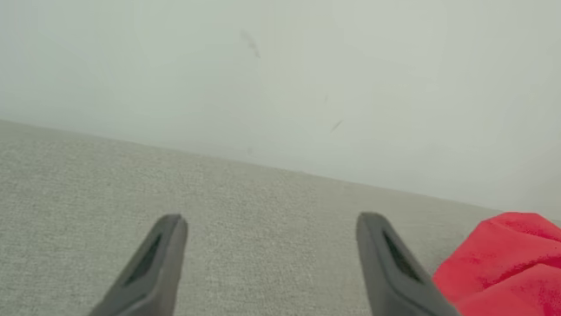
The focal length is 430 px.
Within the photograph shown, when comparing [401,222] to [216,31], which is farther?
[216,31]

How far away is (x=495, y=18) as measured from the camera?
60.2cm

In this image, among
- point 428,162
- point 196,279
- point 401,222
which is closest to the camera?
point 196,279

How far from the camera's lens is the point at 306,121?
606 mm

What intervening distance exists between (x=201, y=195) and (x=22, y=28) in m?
0.33

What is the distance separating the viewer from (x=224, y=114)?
0.57 m

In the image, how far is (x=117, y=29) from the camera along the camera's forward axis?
48.9 cm

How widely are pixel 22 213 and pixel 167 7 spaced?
330 mm

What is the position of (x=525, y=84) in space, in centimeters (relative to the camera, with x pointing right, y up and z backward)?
(37.1, 11.1, -66.5)

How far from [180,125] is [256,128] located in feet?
0.34

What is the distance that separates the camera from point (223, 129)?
1.907ft

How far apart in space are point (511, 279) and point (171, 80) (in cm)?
42.2

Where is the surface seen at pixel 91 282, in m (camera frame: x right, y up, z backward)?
(-0.094, -0.062, -0.207)

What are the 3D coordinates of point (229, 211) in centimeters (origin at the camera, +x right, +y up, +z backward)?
(-3.7, -3.9, -30.4)

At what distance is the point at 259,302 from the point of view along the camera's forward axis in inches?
9.07

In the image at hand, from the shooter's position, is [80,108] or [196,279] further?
[80,108]

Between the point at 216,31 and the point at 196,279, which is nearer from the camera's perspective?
the point at 196,279

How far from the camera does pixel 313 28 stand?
54.7cm

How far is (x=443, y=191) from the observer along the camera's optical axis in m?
0.73

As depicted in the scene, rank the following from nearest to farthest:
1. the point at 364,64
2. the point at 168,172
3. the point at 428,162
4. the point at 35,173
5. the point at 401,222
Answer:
the point at 35,173
the point at 168,172
the point at 401,222
the point at 364,64
the point at 428,162

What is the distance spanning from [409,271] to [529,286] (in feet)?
0.69

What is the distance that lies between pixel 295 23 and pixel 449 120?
0.29 m

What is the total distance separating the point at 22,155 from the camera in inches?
11.39
